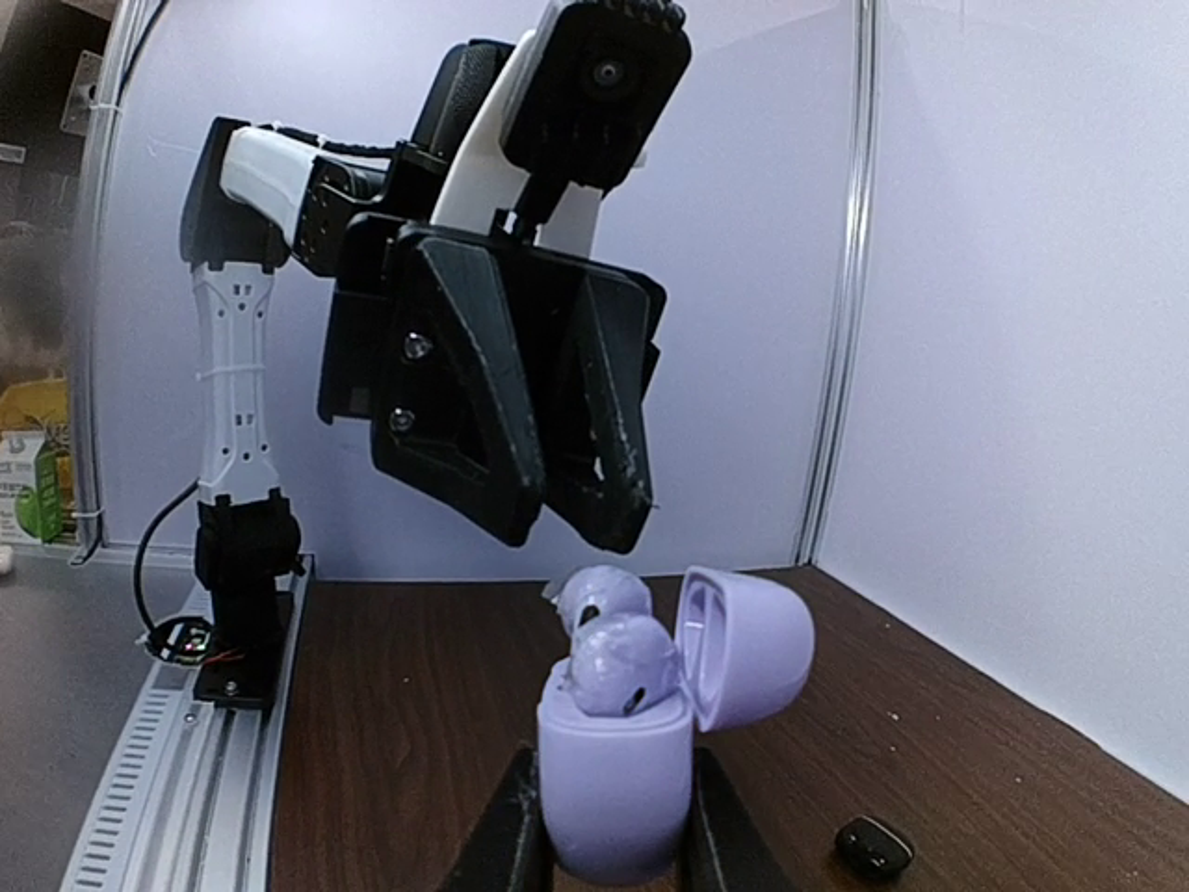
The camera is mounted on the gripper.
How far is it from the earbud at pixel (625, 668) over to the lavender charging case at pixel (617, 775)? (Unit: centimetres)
1.4 centimetres

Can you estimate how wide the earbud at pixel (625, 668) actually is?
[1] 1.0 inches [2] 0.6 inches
[2] 0.6 inches

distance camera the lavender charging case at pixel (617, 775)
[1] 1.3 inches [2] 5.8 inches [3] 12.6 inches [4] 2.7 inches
[4] 2.7 inches

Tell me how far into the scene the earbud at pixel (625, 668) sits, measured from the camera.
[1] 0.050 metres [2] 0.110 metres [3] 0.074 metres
[3] 0.074 metres

